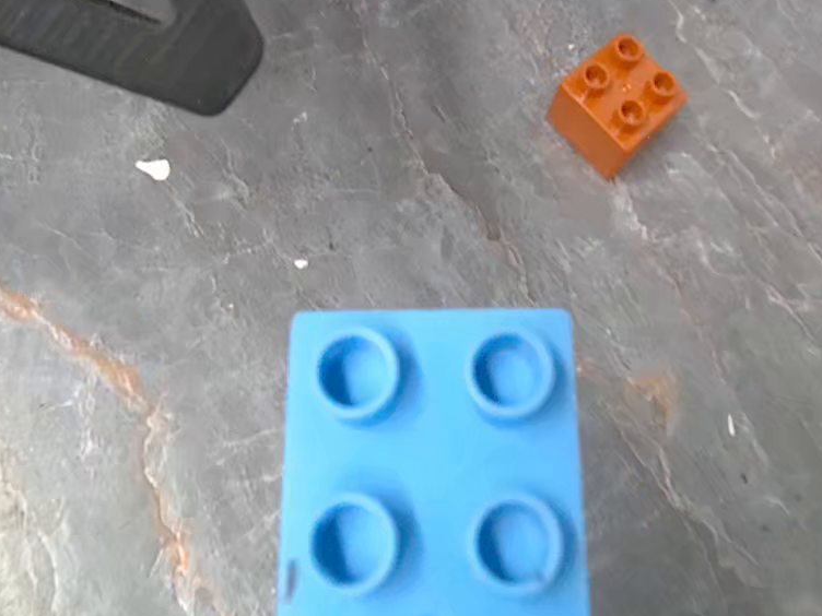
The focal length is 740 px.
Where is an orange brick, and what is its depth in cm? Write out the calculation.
Position in the image: (612, 104)
Opposite edges: (572, 144), (654, 62)
Apparent size = sqrt((654 - 572)**2 + (144 - 62)**2) = 116 px
Physical size ~ 3.7 cm
Depth = focal length * physical size / apparent size = 740 * 3.7 / 116 = 23.6 cm
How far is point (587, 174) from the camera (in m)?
0.254
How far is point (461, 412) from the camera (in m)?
0.079
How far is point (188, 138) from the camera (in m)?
0.242
